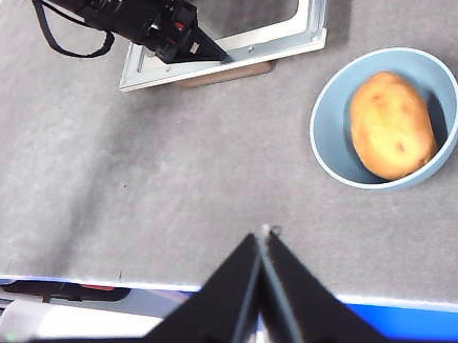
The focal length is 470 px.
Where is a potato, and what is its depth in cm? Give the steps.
Position in the image: (392, 128)
Endpoints: (352, 143), (427, 106)
Size in pixels = sqrt((427 - 352)^2 + (143 - 106)^2) = 84 px
Real size ≈ 6.4 cm
Depth = focal length * real size / size in pixels = 470 * 6.4 / 84 = 35.8 cm
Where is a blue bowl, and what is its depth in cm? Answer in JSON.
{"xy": [424, 71], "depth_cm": 38.7}
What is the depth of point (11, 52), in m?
0.897
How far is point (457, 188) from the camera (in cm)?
37.9
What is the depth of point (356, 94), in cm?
39.9
